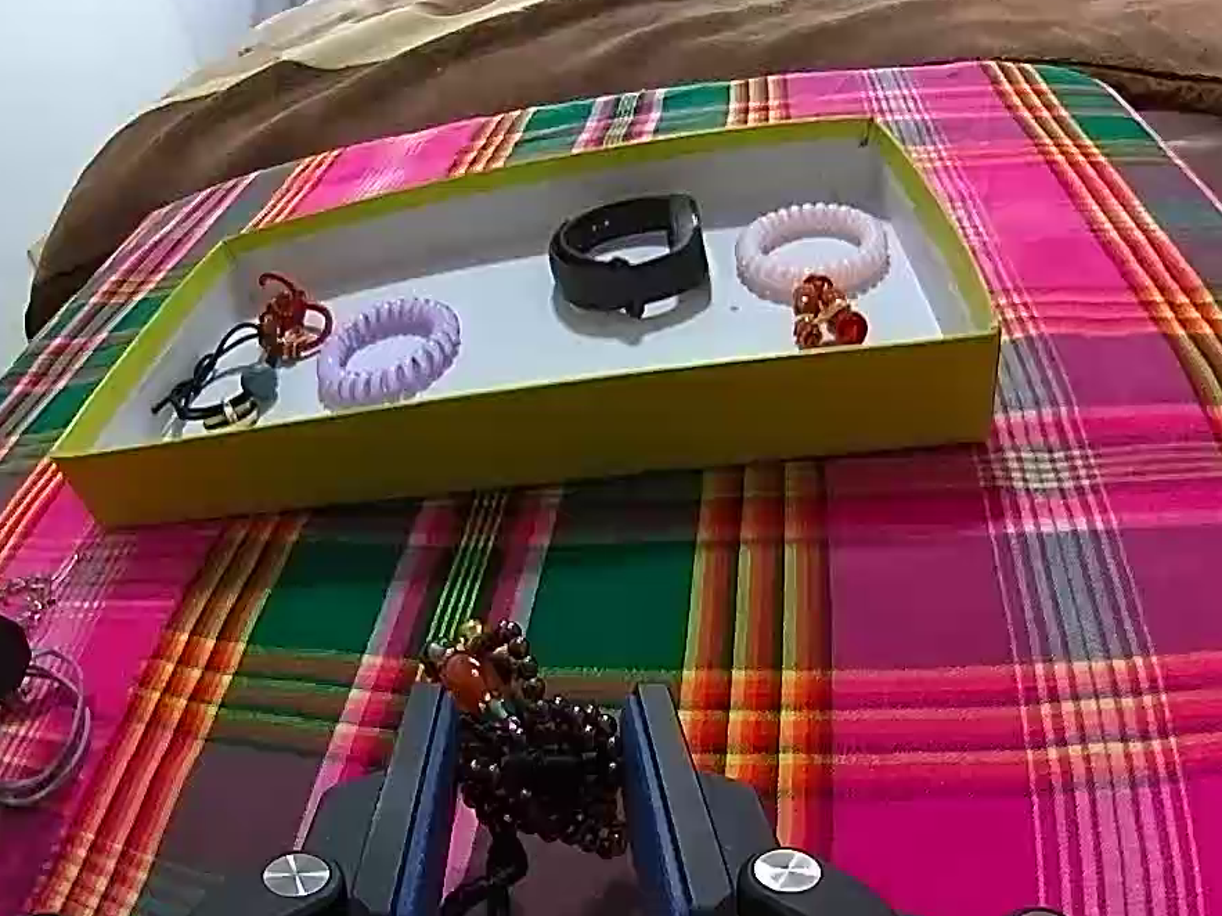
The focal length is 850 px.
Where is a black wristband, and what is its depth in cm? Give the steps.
Pixel: (602, 284)
Edges: (555, 278), (703, 241)
Size in the image = sqrt((703 - 555)^2 + (278 - 241)^2) = 153 px
Actual size ≈ 5.0 cm
Depth = focal length * actual size / size in the image = 850 * 5.0 / 153 = 27.8 cm
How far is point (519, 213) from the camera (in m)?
0.32
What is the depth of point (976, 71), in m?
0.37
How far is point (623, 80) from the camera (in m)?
0.71
